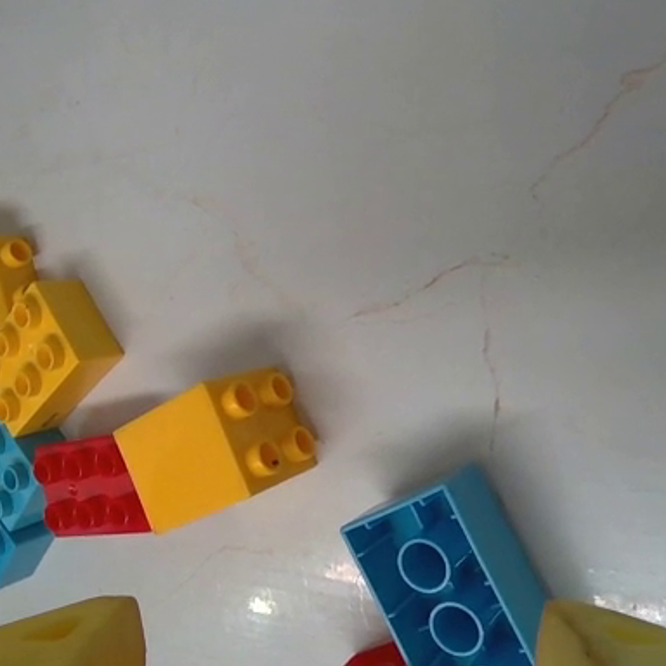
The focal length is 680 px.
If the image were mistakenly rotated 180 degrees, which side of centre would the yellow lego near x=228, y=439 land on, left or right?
right
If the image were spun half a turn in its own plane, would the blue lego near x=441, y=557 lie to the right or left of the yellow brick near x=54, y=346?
left
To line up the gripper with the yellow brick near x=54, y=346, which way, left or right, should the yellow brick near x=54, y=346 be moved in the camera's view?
right
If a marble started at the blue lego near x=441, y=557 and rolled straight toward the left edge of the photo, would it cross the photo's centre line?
yes
